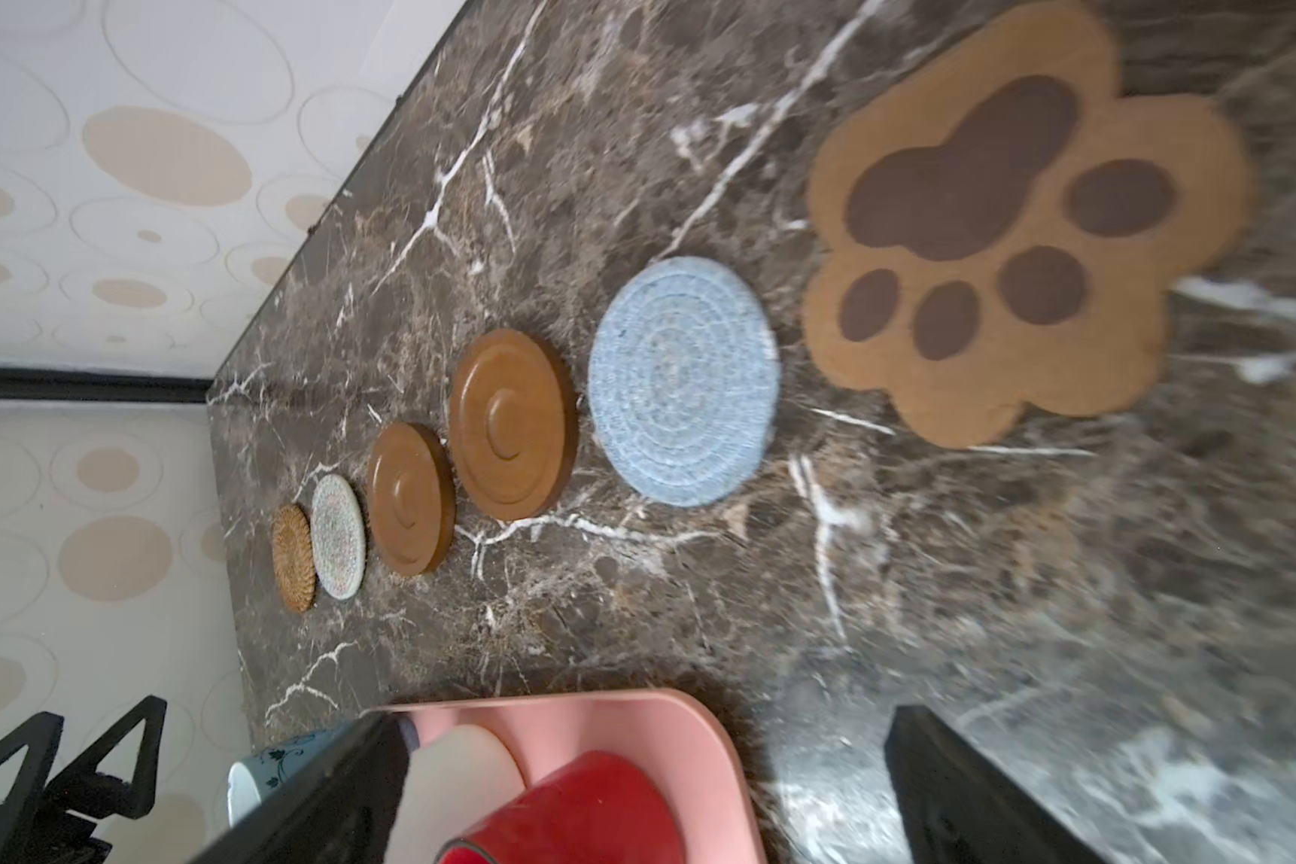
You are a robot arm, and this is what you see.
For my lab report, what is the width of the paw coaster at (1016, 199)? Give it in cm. About 11.7 centimeters, judging by the image.
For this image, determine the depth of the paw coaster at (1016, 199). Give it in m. It's roughly 0.160 meters from the lens.
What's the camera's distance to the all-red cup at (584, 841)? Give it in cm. About 21.5 centimeters from the camera.
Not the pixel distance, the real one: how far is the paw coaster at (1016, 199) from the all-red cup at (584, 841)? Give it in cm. It's about 27.6 centimeters.
